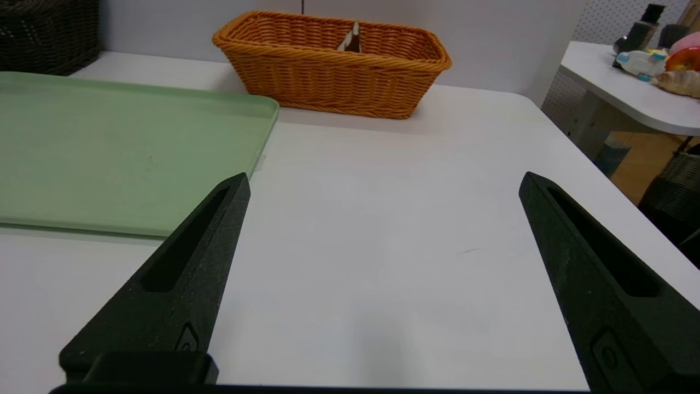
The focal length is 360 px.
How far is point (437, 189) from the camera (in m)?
0.360
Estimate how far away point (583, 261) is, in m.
0.083
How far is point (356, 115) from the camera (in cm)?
48.1
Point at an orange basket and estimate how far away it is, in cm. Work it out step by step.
Location: (333, 82)
Endpoints: (223, 52), (438, 77)
Span in the image = √((438 − 223)² + (77 − 52)²) = 216 px
Real span ≈ 25.9 cm
Depth = focal length × real span / span in the image = 360 × 25.9 / 216 = 43.2 cm
